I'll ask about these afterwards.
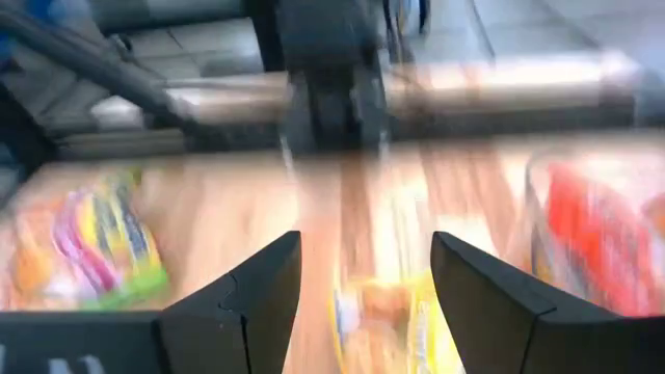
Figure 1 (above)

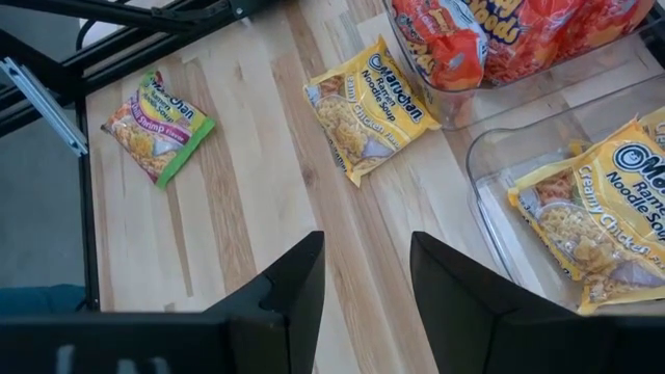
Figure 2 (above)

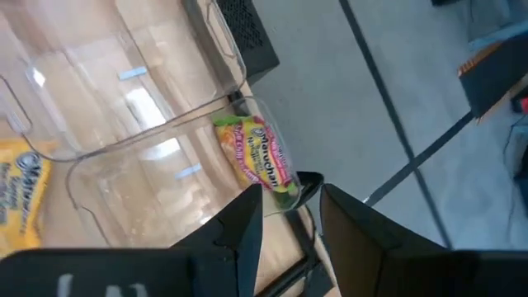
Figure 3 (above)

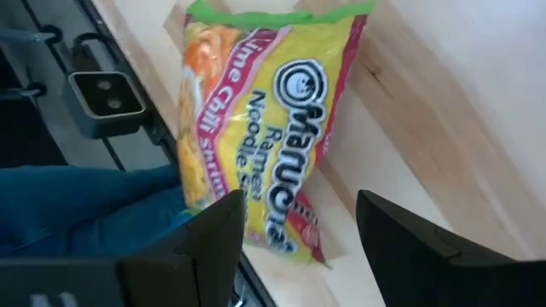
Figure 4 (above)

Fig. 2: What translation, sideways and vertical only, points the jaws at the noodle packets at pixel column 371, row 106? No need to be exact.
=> 0.03 metres to the right, 0.01 metres up
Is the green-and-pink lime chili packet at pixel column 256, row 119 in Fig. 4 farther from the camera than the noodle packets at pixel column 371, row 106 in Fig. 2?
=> No
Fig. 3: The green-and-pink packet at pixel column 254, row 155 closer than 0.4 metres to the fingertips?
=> Yes
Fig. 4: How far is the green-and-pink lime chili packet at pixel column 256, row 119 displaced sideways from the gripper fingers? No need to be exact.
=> 0.02 metres to the left
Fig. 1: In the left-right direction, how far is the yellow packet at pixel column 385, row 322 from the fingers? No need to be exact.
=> 0.02 metres to the right
